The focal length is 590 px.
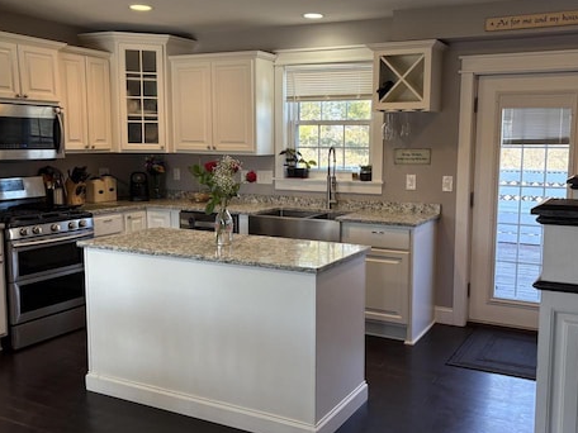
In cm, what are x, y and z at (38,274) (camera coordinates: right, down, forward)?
(-183, 42, 439)

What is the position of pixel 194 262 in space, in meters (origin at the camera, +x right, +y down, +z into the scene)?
(-0.50, 0.24, 3.13)

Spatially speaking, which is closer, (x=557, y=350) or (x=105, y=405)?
(x=557, y=350)

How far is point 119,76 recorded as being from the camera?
215 inches

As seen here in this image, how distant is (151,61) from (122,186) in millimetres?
1318

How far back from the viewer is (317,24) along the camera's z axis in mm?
5057

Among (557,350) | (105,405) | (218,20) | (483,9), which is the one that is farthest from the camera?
(218,20)

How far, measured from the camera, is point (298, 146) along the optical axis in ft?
17.9

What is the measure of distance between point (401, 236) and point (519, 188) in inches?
40.8

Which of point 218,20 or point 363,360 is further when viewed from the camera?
point 218,20

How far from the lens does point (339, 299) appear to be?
303 centimetres

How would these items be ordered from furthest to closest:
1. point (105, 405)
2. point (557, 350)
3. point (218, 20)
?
point (218, 20)
point (105, 405)
point (557, 350)

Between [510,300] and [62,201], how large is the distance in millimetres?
3849

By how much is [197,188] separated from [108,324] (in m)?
2.65

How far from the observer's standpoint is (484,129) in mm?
4498

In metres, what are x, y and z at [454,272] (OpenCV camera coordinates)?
(1.35, 0.46, 4.70)

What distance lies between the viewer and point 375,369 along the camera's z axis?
3.86 m

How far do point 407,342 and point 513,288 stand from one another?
999 millimetres

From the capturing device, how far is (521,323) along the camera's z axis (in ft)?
15.0

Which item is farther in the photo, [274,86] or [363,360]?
[274,86]

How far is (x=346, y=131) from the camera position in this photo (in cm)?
517

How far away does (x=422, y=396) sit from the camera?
3431 millimetres

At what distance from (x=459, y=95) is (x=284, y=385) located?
9.00 feet
